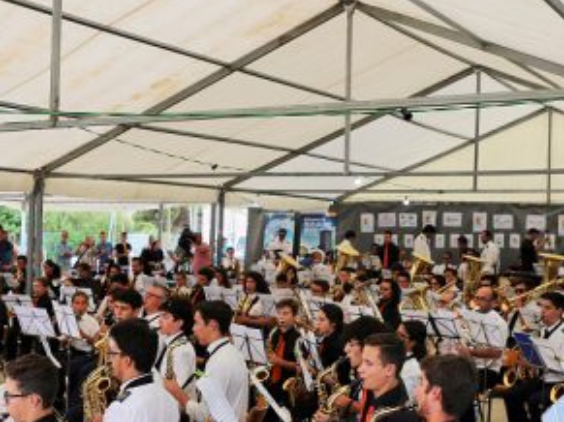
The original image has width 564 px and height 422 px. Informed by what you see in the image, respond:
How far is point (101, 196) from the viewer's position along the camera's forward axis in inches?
668

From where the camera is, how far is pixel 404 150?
19.8 metres

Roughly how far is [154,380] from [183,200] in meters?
15.4

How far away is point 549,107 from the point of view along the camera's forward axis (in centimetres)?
1906

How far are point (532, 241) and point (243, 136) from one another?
6396 millimetres

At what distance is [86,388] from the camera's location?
19.6ft

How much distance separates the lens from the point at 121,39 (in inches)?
417

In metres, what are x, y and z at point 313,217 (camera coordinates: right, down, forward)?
(0.84, 0.21, 24.42)

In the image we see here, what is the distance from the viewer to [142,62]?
11.5 metres

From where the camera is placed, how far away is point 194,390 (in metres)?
6.17

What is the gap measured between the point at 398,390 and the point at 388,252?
1259cm

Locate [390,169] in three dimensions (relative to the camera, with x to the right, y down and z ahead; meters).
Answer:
(2.59, -0.98, 21.19)

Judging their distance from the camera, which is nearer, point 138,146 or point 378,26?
point 378,26

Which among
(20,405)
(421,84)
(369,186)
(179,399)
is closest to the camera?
(20,405)

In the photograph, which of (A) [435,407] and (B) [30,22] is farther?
(B) [30,22]

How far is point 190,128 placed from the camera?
14596 millimetres

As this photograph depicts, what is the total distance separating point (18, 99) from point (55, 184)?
4282mm

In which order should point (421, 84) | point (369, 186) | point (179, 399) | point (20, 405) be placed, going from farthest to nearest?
point (369, 186) > point (421, 84) > point (179, 399) > point (20, 405)

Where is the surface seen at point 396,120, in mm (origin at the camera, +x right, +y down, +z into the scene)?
(2247, -1772, 17515)

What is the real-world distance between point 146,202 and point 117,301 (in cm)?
1200

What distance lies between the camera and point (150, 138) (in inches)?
591

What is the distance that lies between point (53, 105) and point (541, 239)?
1473 cm

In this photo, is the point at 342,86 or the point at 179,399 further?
the point at 342,86
